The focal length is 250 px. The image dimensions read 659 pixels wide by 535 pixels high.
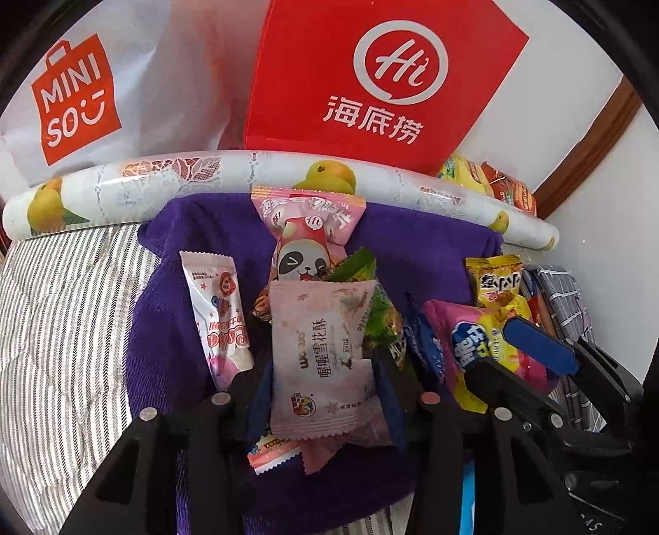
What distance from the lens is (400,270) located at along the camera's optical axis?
21.9 cm

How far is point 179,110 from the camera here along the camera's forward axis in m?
0.14

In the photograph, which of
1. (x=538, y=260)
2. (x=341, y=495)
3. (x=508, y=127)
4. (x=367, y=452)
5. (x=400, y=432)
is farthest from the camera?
(x=538, y=260)

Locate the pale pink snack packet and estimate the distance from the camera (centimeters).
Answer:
(325, 366), 10.2 centimeters

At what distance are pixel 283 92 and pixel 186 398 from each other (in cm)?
21.9

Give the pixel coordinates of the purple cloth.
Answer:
[173,312]

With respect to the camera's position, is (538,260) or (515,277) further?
(538,260)

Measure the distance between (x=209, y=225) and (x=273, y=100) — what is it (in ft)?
0.38

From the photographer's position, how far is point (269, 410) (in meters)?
0.10

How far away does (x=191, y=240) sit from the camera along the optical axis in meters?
0.14

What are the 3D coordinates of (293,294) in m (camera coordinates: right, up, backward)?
(-0.014, -0.004, -0.117)

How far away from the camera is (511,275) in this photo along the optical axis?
7.34 inches

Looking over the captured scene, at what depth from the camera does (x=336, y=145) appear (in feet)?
0.70

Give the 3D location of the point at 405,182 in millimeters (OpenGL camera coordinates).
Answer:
(73, 92, -204)

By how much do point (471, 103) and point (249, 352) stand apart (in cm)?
28.9

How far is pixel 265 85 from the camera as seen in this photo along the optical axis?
14.9 centimetres

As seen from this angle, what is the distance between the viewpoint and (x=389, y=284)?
20.7 cm

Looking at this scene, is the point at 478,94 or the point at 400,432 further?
the point at 478,94

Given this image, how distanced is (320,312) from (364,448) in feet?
0.28
